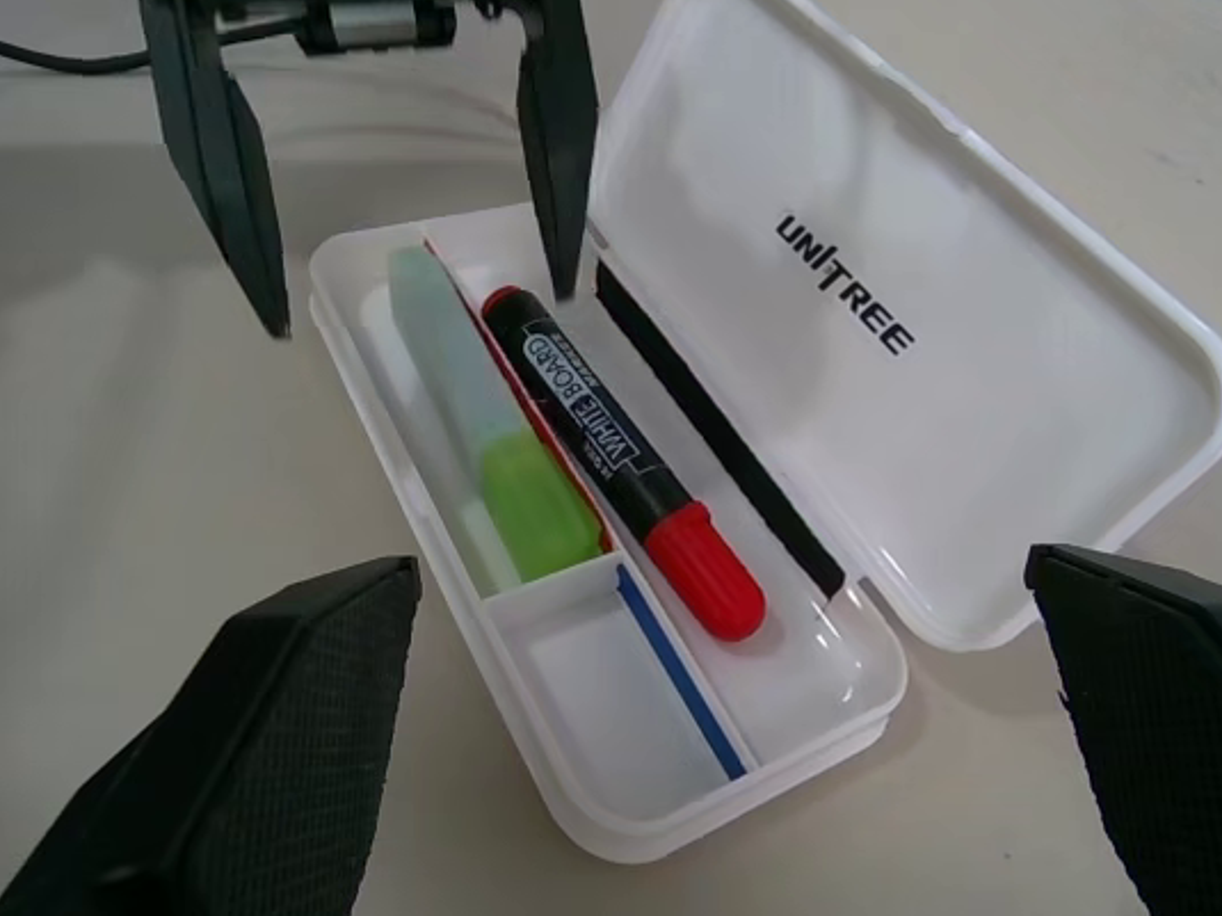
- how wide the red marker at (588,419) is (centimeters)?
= 1.6
